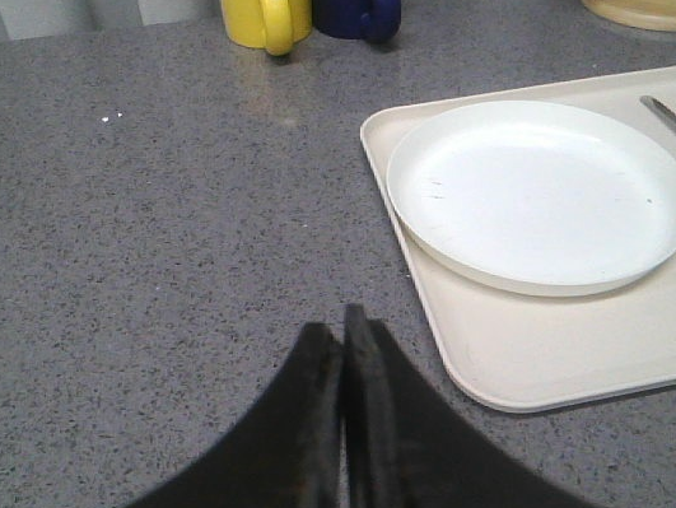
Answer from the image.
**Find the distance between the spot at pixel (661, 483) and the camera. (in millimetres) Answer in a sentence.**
The depth of the spot at pixel (661, 483) is 272 millimeters.

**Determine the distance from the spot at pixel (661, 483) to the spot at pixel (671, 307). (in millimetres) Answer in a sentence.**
The real-world distance between the spot at pixel (661, 483) and the spot at pixel (671, 307) is approximately 102 millimeters.

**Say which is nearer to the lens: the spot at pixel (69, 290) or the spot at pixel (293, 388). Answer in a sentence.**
Depth-wise, of the spot at pixel (69, 290) and the spot at pixel (293, 388), the nearer is the spot at pixel (293, 388).

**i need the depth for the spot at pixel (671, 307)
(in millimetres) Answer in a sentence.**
Looking through the camera, the spot at pixel (671, 307) is about 336 millimeters away.

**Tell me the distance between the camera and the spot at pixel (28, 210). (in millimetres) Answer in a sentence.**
The image puts the spot at pixel (28, 210) at a depth of 427 millimeters.

